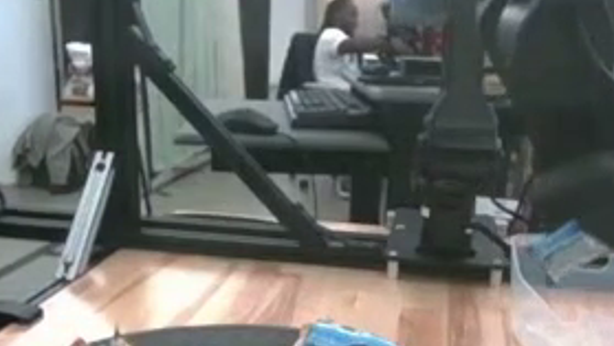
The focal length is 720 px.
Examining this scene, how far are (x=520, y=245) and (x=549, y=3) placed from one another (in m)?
0.264

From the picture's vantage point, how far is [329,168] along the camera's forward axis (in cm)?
127.4

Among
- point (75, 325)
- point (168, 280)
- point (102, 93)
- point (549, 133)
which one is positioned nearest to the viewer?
point (549, 133)

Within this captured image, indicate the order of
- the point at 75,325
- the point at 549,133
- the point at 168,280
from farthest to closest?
the point at 168,280
the point at 75,325
the point at 549,133

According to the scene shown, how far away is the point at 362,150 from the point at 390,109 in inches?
3.61

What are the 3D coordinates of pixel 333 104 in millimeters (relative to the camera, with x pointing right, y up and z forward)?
(50, 123, 1352)

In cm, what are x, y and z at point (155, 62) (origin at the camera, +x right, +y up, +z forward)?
(-16.1, 11.5, 79.0)

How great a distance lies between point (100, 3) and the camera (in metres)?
0.790

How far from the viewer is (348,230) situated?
2.774ft

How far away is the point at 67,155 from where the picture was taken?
4.570 meters

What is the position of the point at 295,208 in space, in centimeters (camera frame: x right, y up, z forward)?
(-1.1, -4.0, 78.1)

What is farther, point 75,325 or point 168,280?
point 168,280

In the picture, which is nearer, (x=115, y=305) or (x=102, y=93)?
(x=115, y=305)

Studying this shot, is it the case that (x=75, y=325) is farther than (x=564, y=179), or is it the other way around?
(x=75, y=325)

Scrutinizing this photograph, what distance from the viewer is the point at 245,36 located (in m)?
4.395

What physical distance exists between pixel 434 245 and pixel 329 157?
0.523 metres

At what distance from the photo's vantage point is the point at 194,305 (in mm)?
648

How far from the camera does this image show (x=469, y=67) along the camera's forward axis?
0.711 meters

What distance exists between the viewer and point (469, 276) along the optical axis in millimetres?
741

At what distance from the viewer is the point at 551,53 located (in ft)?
1.438

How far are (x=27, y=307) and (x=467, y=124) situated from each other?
17.42 inches

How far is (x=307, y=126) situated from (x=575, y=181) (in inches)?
34.90

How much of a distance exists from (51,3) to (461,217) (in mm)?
4434
